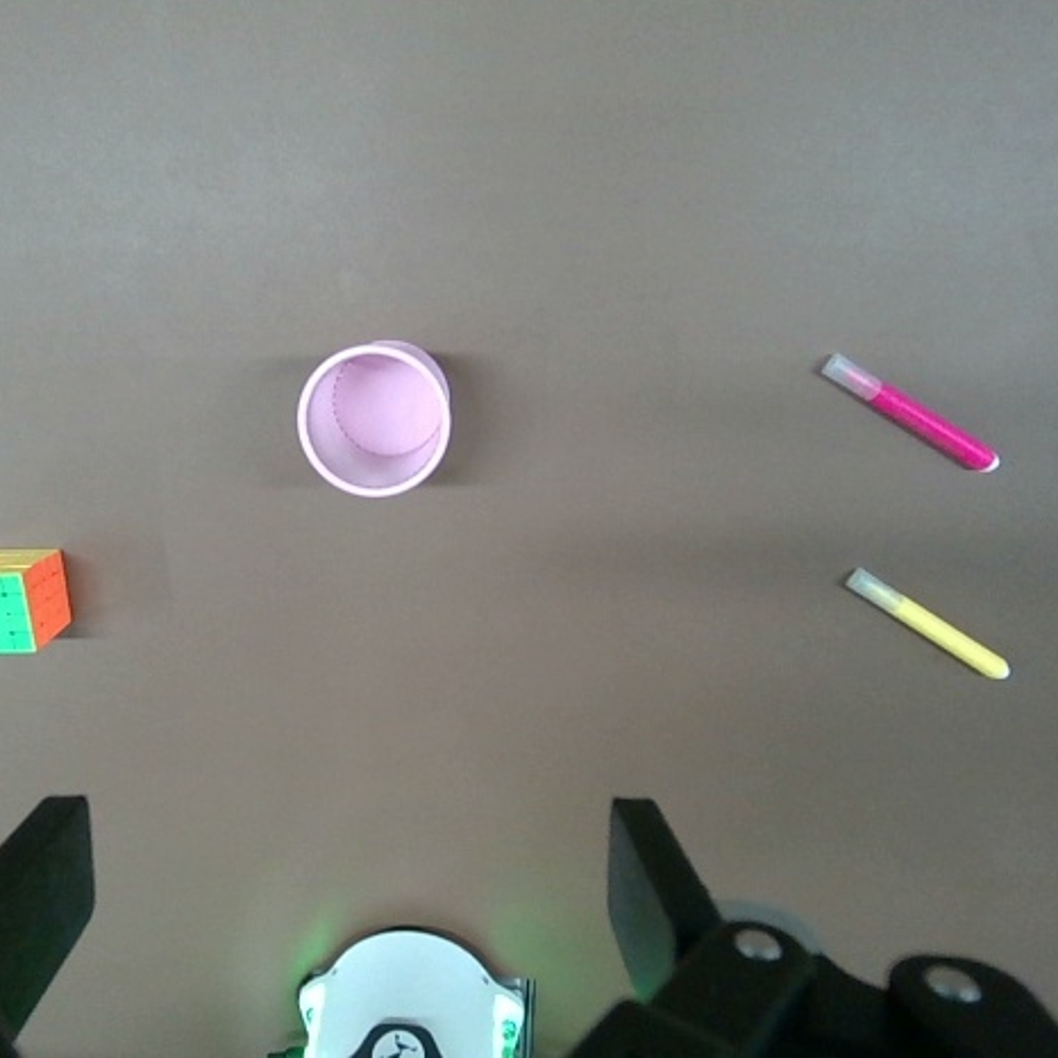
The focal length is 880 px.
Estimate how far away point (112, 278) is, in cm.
60.3
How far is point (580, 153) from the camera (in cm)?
55.6
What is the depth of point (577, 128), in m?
0.552
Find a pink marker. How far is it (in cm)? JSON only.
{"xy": [909, 414], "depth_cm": 57.2}
